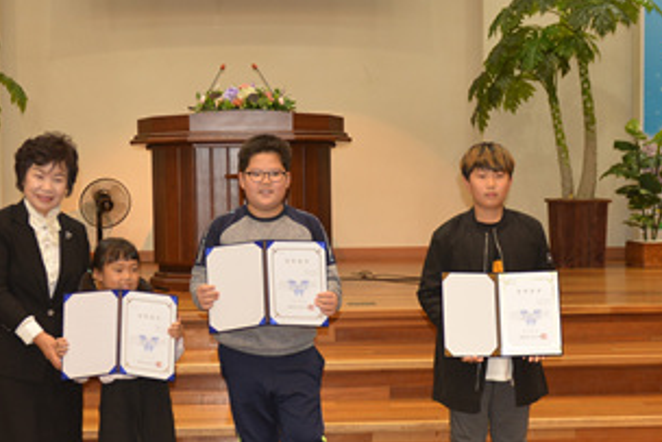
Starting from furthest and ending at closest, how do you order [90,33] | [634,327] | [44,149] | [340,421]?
[90,33], [634,327], [340,421], [44,149]

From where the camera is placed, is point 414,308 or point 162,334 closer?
point 162,334

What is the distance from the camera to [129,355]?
326 cm

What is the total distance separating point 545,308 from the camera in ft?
11.2

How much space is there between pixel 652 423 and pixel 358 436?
120cm

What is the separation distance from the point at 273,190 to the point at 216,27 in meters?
5.02

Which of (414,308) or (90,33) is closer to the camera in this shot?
(414,308)

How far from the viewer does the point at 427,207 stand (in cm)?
832

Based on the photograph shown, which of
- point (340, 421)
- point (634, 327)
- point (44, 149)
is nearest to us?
point (44, 149)

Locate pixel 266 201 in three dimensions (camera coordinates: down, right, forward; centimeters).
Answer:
(-6, -21, 333)

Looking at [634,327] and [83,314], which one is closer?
[83,314]

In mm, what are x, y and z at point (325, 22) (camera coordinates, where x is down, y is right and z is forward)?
(-1580, -45, 8167)

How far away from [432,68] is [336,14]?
88 centimetres

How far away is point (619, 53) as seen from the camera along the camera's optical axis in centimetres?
808

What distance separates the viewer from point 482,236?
11.6ft

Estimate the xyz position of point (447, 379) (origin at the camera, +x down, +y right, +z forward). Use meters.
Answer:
(0.53, 0.39, 3.54)

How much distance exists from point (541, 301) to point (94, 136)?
17.4 feet

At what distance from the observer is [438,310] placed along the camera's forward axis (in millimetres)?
3503

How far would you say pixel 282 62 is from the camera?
26.7 ft

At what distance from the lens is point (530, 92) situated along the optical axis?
284 inches

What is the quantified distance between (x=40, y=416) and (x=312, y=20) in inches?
212

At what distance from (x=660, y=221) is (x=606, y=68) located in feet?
4.22

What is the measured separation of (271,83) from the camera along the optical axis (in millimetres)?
8110
